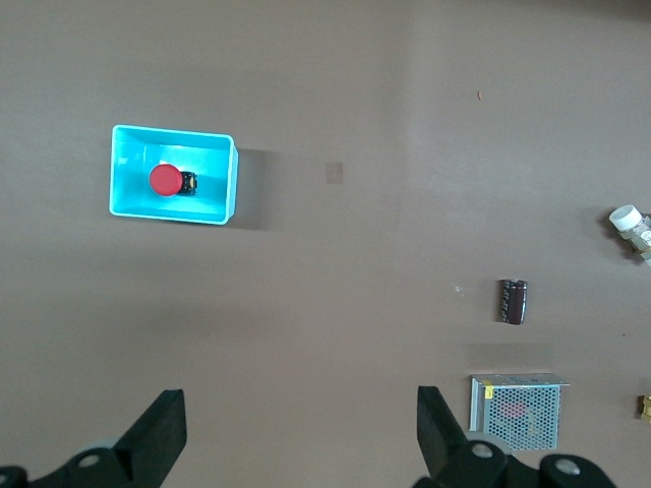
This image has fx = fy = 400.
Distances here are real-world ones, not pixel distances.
Distance (the point at (x=67, y=61), the point at (x=95, y=445))	0.544 metres.
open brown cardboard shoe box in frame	N.
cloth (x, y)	No cloth in view.
camera range to the point at (x=419, y=430)	0.146 metres.
